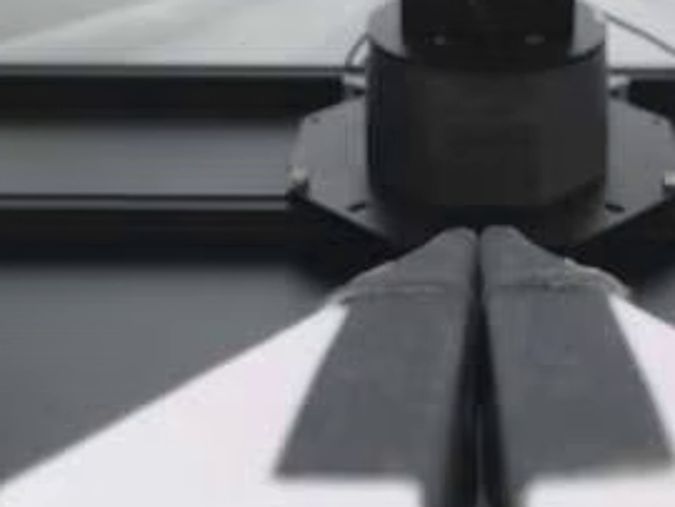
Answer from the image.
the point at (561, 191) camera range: 74.6 cm
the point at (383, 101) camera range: 74.3 cm
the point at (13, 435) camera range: 66.6 cm
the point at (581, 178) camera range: 75.5 cm
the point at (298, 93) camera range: 93.8 cm
